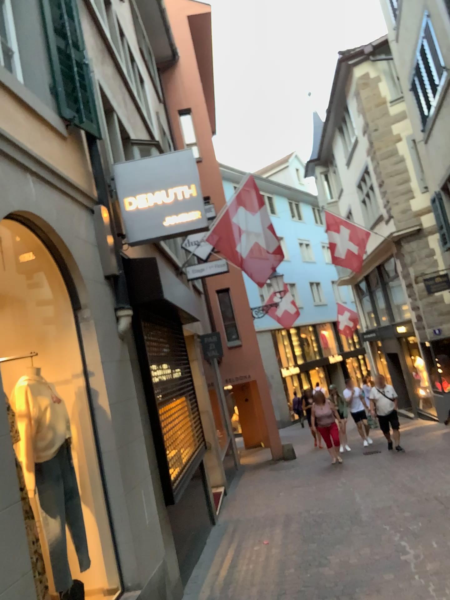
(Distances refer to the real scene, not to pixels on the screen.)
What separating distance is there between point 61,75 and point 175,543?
4.35 m

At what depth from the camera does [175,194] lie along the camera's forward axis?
486 centimetres

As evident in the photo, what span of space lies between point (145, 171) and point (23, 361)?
2175mm

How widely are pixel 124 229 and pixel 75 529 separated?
2621 mm

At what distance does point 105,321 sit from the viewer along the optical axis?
4.03m

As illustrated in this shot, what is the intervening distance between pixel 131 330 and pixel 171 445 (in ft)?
4.24

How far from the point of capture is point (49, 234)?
346cm

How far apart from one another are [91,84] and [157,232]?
4.87 feet

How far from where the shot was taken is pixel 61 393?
12.3 feet

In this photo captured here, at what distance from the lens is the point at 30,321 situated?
390 centimetres

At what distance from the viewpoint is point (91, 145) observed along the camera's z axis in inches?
176

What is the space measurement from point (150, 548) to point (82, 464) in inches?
36.0

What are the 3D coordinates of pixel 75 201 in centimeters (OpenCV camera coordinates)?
(-116, -71, 390)

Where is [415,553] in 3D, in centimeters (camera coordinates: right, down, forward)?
(164, 223, 431)

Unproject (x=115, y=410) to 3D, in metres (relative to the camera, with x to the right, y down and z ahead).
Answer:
(-0.82, 0.88, 3.77)

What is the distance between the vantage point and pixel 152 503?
3887mm

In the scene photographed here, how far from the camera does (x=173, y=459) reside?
16.0ft

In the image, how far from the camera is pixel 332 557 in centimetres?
457
